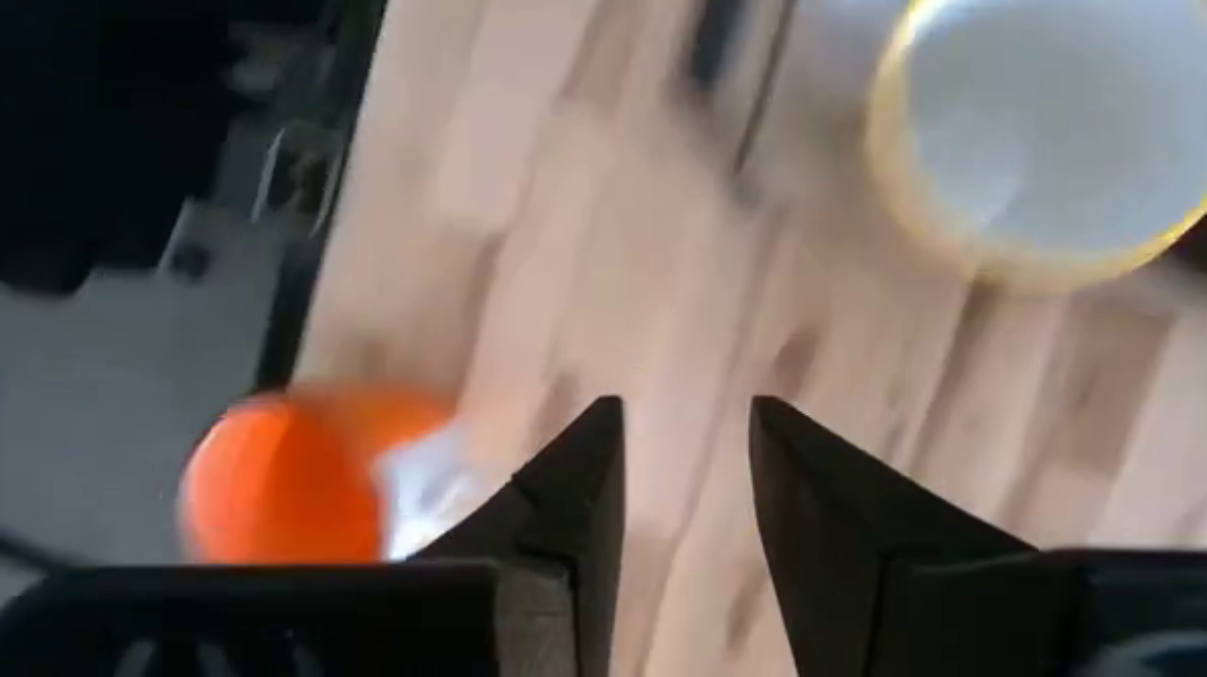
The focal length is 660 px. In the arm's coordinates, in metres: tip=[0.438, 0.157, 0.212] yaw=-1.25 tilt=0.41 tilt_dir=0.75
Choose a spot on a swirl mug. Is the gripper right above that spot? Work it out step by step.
Swirl mug: at (1063, 118)
Where the gripper would land: (728, 356)
Gap right in the picture ≈ 0.085 m
Gap up in the picture ≈ 0.068 m
Picture right, in the arm's axes = (cos(yaw), sin(yaw)) = (cos(-1.25), sin(-1.25)) = (0.315, -0.949)
Picture up, in the arm's axes = (-sin(yaw), cos(yaw)) = (0.949, 0.315)
Move = gap right × picture right + gap up × picture up = 0.085 × (0.315, -0.949) + 0.068 × (0.949, 0.315) = (0.091, -0.059) m
New position = tip + move = (0.438, 0.157) + (0.091, -0.059) = (0.529, 0.098) m
Length of the move = √(0.091² + (-0.059)²) = 0.108 m
Lined up (within 0.02 m)? 0.108 ≥ 0.02, so no
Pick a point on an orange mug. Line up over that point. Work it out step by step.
Orange mug: at (303, 477)
Where the gripper would land: (728, 356)
Gap right in the picture ≈ -0.165 m
Gap up in the picture ≈ -0.045 m
Picture right, in the arm's axes = (cos(yaw), sin(yaw)) = (cos(-1.25), sin(-1.25)) = (0.315, -0.949)
Picture up, in the arm's axes = (-sin(yaw), cos(yaw)) = (0.949, 0.315)
Move = gap right × picture right + gap up × picture up = -0.165 × (0.315, -0.949) + (-0.045) × (0.949, 0.315) = (-0.095, 0.142) m
New position = tip + move = (0.438, 0.157) + (-0.095, 0.142) = (0.343, 0.299) m
Length of the move = √((-0.095)² + 0.142²) = 0.171 m
Lined up already (within 0.02 m)? 0.171 ≥ 0.02, so no
